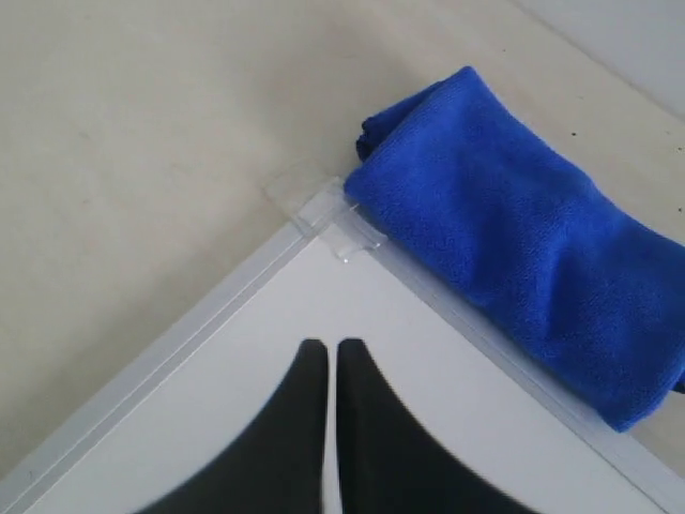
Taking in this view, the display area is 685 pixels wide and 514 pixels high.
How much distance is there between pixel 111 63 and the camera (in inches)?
10.32

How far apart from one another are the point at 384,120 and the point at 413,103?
0.01 metres

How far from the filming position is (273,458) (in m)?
0.07

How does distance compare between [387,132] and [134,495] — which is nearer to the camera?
[134,495]

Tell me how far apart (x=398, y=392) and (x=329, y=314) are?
41mm

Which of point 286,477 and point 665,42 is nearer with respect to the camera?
point 286,477

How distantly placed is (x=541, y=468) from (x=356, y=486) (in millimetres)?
162

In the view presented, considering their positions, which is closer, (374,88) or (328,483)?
(328,483)

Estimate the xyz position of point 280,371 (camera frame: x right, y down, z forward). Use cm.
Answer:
(-2.3, 5.3, 20.6)

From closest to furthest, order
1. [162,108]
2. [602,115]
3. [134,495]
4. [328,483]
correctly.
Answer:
[328,483] < [134,495] < [162,108] < [602,115]

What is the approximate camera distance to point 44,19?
10.63 inches

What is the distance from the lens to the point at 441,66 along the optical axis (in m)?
0.28

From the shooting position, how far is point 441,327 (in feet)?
0.72

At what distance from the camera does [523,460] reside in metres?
0.20

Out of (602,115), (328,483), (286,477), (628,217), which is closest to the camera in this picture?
(286,477)

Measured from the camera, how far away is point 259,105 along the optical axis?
260mm

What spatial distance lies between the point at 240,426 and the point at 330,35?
20.1 centimetres

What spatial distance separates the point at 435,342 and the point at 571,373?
0.167ft

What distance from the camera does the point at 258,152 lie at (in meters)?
0.25

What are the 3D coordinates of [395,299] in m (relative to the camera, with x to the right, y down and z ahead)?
(0.023, 0.027, 0.223)

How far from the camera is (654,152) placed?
27.0cm

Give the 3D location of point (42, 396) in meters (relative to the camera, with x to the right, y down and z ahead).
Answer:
(-0.109, 0.059, 0.195)

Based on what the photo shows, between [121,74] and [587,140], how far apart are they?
9.22 inches
